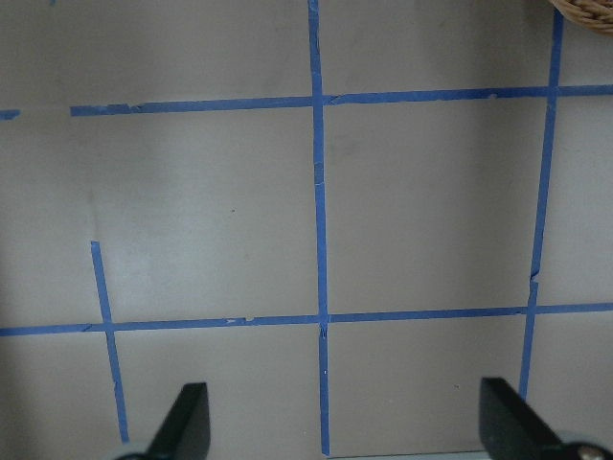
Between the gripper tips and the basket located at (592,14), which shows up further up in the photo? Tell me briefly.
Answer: In the photo, the basket located at (592,14) appears further up.
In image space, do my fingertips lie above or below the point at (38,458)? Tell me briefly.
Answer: In the image, the fingertips are above the point at (38,458).
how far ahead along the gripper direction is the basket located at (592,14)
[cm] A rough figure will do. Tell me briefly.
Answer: Roughly 22 centimetres ahead of the tips.
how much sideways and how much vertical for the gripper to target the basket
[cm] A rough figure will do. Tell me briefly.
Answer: Move 22 centimetres right and 21 centimetres up.
